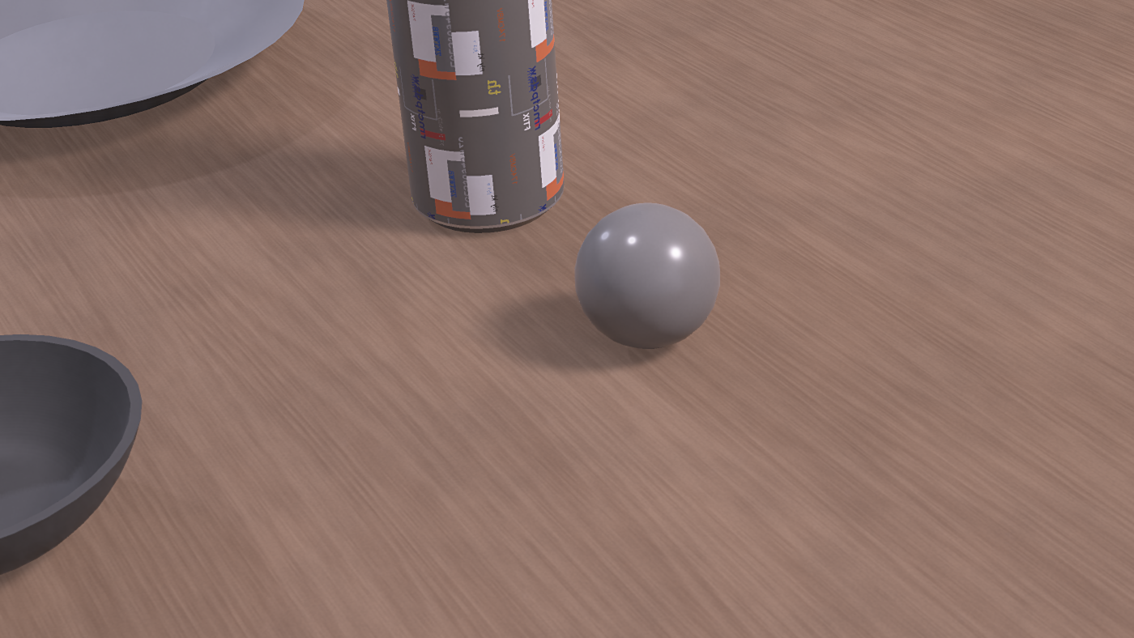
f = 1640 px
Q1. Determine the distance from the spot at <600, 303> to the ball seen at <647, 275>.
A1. Best guess: 0.7 in.

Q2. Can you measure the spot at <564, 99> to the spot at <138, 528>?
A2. Looks like 10.7 in.

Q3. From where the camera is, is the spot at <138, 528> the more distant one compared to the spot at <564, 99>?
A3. No.

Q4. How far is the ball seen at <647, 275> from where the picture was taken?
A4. 18.1 in, roughly.

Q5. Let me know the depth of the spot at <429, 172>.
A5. It's 21.4 in away.

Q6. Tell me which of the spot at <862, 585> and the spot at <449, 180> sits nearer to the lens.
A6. The spot at <862, 585> is closer.

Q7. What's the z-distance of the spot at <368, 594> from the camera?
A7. 15.9 in, roughly.

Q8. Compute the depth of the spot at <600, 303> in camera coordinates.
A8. It's about 18.4 in away.

